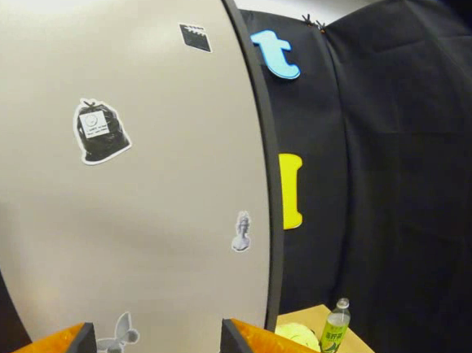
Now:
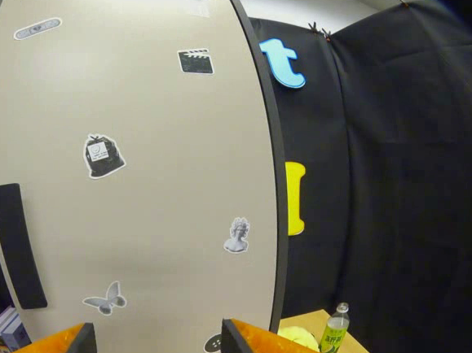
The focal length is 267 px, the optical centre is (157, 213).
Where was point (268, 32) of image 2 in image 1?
[261, 24]
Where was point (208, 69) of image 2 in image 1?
[206, 47]
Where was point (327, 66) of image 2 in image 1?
[322, 57]
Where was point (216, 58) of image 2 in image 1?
[213, 38]
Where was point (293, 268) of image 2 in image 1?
[290, 264]
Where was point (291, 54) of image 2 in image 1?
[285, 46]
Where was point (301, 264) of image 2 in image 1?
[299, 260]
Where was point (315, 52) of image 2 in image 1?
[309, 43]
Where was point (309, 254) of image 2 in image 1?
[307, 249]
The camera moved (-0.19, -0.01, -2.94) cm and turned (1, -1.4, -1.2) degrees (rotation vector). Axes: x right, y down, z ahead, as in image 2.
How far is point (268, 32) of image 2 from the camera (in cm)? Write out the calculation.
Match in image 1: (261, 24)
Lens distortion: too large to triangulate
Depth ≈ 71.0 cm
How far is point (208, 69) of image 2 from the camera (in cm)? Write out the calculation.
Match in image 1: (206, 47)
Lens distortion: too large to triangulate
Depth ≈ 27.0 cm
